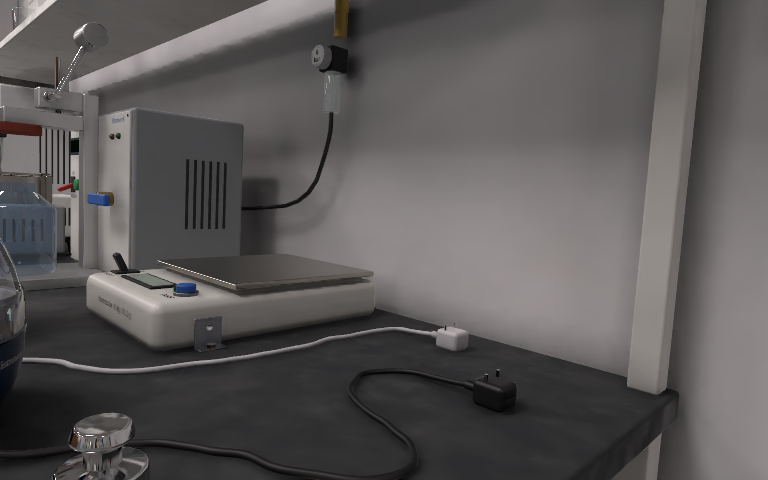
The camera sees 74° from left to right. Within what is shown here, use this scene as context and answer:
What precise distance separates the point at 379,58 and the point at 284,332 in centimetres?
46.0

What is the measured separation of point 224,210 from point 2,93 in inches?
45.99

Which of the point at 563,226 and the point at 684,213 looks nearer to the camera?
the point at 684,213

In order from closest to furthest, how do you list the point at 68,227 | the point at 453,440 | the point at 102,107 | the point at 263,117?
1. the point at 453,440
2. the point at 263,117
3. the point at 68,227
4. the point at 102,107

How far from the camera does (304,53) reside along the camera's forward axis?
965mm

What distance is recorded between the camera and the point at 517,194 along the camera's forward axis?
0.659 meters

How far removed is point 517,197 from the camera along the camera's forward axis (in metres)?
0.659

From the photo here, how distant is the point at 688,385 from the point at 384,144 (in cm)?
52.6

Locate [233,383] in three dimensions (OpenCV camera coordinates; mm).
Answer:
(-140, 133, 477)

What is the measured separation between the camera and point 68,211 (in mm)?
1479

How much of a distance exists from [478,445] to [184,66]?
4.124 ft

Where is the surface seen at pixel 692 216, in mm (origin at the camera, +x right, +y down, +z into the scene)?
(313, -24, 521)

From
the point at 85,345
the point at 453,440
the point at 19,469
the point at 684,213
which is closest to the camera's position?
the point at 19,469

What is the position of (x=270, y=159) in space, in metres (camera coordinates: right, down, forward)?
(-0.233, -0.165, 1.054)

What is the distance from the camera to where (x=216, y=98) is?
1207 millimetres

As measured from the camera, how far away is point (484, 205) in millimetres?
694

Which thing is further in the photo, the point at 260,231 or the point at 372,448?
the point at 260,231

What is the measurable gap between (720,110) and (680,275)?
167mm

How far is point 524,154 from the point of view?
0.651 meters

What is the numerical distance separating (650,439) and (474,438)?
7.40 inches

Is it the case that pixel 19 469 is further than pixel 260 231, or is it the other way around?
pixel 260 231

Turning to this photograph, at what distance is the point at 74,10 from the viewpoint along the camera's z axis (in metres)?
1.070

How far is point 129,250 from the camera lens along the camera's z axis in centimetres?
83.2
